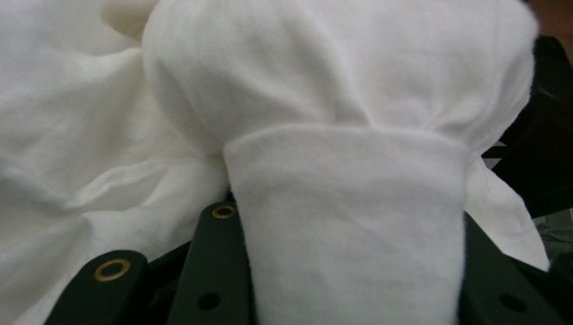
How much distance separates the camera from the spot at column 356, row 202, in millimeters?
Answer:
Roughly 62 millimeters from the viewpoint.
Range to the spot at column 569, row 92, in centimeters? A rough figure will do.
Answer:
Its depth is about 27 centimeters.
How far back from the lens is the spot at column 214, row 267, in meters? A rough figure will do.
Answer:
The depth is 0.06 meters.
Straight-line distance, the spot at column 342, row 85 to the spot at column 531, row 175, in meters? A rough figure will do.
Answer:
0.41 meters or so.
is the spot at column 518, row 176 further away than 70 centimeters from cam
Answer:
no
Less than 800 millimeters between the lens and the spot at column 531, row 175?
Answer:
yes
